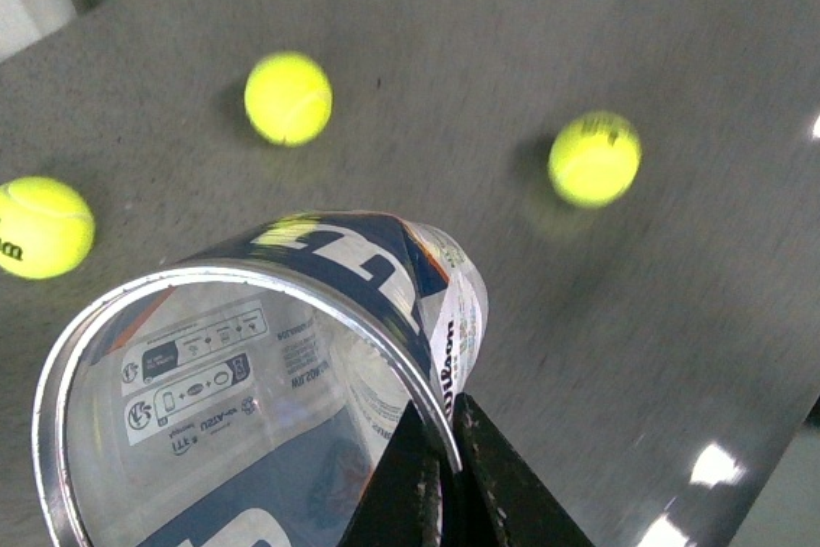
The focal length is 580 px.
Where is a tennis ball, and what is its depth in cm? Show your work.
Location: (33, 219)
Endpoints: (36, 177), (36, 278)
Size in pixels = 278 - 177 = 101 px
Actual size ~ 6.7 cm
Distance from the camera = focal length * actual size / size in pixels = 580 * 6.7 / 101 = 38.5 cm
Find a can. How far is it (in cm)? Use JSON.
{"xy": [224, 400], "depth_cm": 13.8}
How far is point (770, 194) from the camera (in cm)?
51.8
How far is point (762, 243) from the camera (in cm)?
49.6
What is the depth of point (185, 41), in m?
0.51
